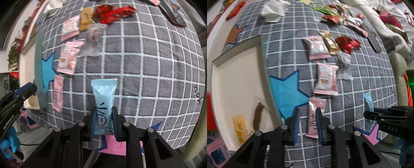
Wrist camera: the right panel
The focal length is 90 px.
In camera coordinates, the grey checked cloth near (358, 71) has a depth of 242 mm.
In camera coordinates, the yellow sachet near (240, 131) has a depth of 135 mm.
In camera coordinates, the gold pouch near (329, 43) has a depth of 225 mm.
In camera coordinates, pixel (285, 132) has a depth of 64 mm.
